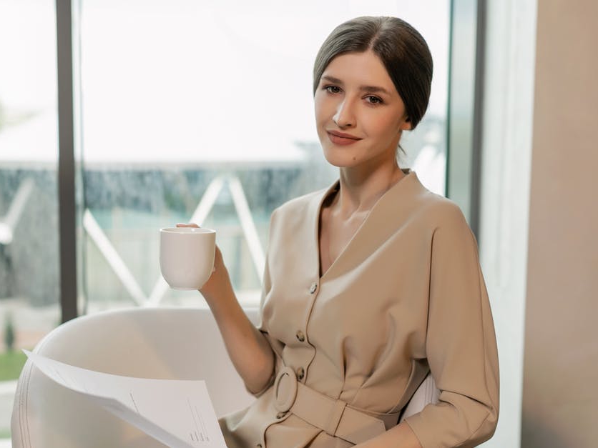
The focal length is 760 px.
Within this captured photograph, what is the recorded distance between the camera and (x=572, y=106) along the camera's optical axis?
1.86 metres

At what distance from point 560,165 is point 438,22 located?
0.63 m

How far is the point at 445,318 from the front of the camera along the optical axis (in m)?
1.13

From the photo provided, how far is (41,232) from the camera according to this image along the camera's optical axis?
7.01 feet

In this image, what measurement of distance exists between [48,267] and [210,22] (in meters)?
0.83

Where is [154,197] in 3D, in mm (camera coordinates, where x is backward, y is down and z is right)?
(-2191, -76, -416)

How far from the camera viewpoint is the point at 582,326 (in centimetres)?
196

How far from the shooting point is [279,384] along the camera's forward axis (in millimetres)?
1330

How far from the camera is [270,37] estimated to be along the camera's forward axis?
2203mm

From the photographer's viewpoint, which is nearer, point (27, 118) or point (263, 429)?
point (263, 429)

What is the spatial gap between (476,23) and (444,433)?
1.37 metres

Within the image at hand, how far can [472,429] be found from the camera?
3.65ft

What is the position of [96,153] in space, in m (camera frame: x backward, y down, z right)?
(-2.12, -0.20, -0.56)

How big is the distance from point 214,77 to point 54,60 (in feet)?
1.44

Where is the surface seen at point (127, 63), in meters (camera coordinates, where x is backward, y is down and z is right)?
(-2.10, -0.44, -0.47)

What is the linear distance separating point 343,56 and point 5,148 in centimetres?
126

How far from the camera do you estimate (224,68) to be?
2.19m

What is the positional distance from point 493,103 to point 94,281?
1.23m

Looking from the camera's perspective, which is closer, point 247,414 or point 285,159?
point 247,414

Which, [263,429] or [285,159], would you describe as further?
[285,159]

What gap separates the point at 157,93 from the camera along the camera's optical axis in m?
2.14
